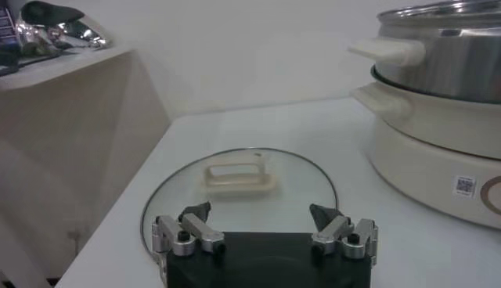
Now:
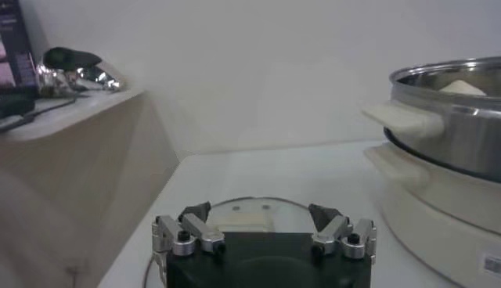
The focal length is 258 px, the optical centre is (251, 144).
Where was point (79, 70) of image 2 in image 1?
[61, 25]
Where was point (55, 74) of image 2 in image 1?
[36, 32]
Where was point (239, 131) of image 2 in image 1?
[231, 90]
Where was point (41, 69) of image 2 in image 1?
[21, 27]
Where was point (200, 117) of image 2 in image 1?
[190, 75]
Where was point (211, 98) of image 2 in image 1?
[201, 55]
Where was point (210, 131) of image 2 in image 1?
[201, 90]
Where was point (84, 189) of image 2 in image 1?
[77, 154]
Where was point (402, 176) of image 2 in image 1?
[386, 109]
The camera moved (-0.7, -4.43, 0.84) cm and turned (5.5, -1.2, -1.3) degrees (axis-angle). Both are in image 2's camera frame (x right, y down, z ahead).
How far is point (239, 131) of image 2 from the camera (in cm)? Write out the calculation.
Match in image 1: (231, 90)
Lens distortion: small
With the camera's turn undone = (231, 90) rotated by (-5.5, 1.2, 1.3) degrees = (238, 115)
Disparity in y = 115 − 131 = -16 px
Pixels from centre = 115 − 144 = -29 px
Depth = (focal length × move down − pixels from centre × move ahead) ÷ disparity = (258 × (-4.43) − (-29) × 0.84) ÷ (-16) = (-1142.94 − (-24.36)) ÷ (-16) = -1118.58 ÷ (-16) = 69.9 cm
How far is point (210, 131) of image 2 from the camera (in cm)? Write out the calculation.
Match in image 1: (201, 90)
Lens distortion: small
With the camera's turn undone = (201, 90) rotated by (-5.5, 1.2, 1.3) degrees = (208, 115)
Disparity in y = 115 − 131 = -16 px
Pixels from centre = 115 − 144 = -29 px
Depth = (focal length × move down − pixels from centre × move ahead) ÷ disparity = (258 × (-4.43) − (-29) × 0.84) ÷ (-16) = (-1142.94 − (-24.36)) ÷ (-16) = -1118.58 ÷ (-16) = 69.9 cm
